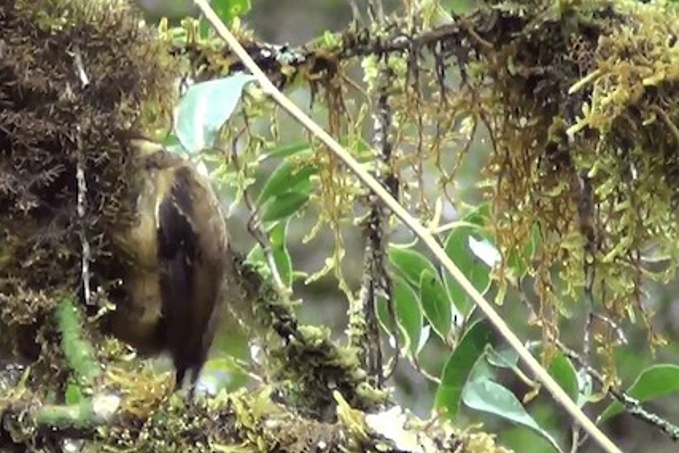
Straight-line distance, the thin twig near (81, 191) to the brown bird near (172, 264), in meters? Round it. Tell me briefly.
roughly 0.06 meters
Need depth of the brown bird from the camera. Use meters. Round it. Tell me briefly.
Estimated at 0.89 meters.
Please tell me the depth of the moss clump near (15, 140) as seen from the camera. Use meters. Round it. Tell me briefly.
Depth: 0.88 meters.
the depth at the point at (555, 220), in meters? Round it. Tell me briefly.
Depth: 0.94 meters.
